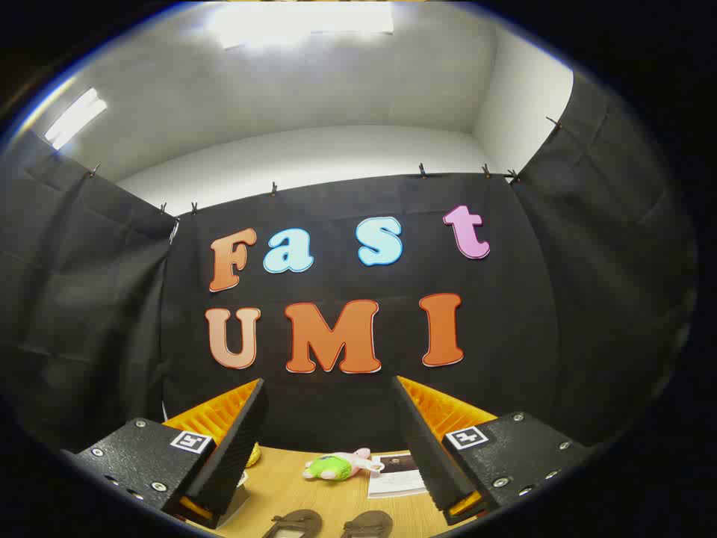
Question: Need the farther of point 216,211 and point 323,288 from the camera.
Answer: point 216,211

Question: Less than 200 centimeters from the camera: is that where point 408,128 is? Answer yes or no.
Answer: no

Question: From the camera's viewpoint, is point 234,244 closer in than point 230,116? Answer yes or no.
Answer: yes

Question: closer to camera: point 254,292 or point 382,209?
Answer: point 254,292

